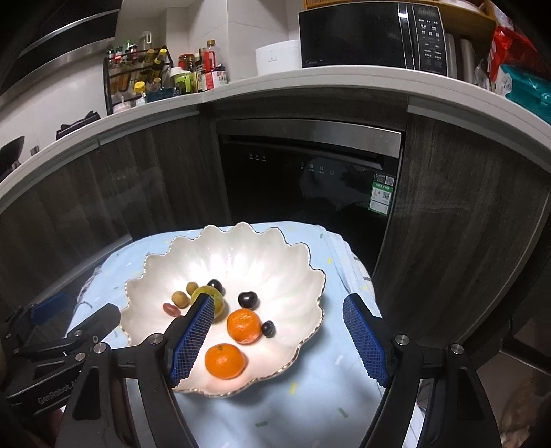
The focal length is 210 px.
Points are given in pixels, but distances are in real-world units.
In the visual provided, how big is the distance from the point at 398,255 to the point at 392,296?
128mm

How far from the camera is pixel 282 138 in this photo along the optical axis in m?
0.493

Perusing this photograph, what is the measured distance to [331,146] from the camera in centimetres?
41.3

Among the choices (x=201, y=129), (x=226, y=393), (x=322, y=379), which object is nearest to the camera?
(x=226, y=393)

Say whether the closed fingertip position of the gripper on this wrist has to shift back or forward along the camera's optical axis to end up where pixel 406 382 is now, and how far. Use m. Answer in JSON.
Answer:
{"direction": "back", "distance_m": 0.079}

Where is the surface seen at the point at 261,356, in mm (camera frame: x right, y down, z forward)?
(-20, 142, 226)

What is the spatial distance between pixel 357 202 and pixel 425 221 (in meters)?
0.153

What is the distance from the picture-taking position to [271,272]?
0.330 metres

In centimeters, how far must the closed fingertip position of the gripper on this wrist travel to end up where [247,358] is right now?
15.3

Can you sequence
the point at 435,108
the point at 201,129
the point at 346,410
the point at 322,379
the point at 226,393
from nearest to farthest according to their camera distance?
the point at 226,393 → the point at 346,410 → the point at 322,379 → the point at 435,108 → the point at 201,129

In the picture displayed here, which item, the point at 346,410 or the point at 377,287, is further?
the point at 377,287

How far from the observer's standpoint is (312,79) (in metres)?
0.322

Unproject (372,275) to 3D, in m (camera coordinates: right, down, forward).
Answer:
(0.237, 0.094, 0.493)

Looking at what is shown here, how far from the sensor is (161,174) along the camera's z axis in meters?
0.606

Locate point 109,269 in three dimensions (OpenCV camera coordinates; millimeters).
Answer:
(-388, 73, 370)

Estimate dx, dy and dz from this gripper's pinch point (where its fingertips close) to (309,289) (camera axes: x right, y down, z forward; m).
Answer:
(0.038, 0.029, 0.136)

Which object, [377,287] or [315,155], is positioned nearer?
[315,155]

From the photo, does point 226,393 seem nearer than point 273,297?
Yes

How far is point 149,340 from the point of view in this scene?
0.068 m

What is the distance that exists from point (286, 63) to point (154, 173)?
0.598 m

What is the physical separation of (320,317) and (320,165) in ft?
1.165

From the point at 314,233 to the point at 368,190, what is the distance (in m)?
0.145

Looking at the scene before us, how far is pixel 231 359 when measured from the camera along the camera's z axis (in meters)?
0.198

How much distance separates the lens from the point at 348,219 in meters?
0.474

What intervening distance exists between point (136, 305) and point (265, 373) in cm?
20.9

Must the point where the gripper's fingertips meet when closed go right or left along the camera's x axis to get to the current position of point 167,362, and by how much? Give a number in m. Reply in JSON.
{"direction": "left", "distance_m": 0.044}

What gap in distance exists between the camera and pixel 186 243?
0.351 m
